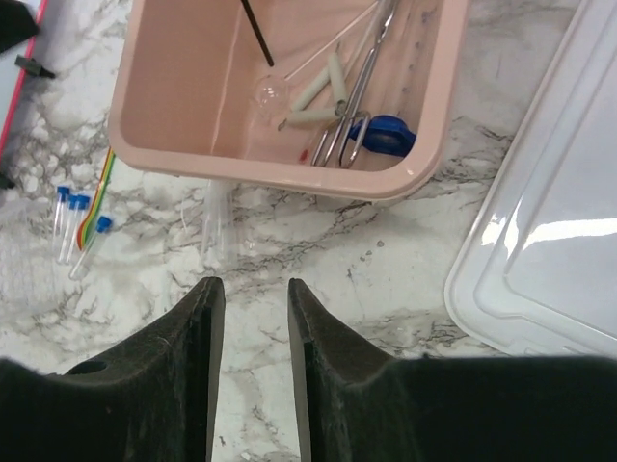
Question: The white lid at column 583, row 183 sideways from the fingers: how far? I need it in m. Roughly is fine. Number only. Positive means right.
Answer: +0.22

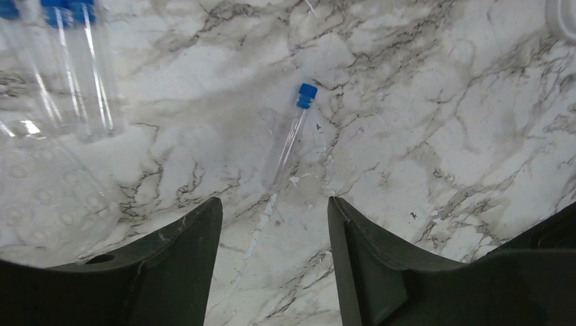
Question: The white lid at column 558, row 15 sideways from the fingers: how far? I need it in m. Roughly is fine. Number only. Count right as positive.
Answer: +0.27

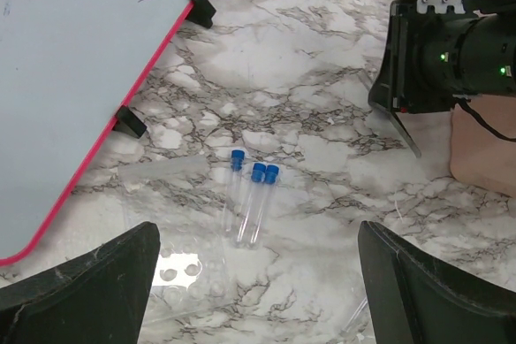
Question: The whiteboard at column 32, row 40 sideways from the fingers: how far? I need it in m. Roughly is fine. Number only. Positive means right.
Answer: -0.18

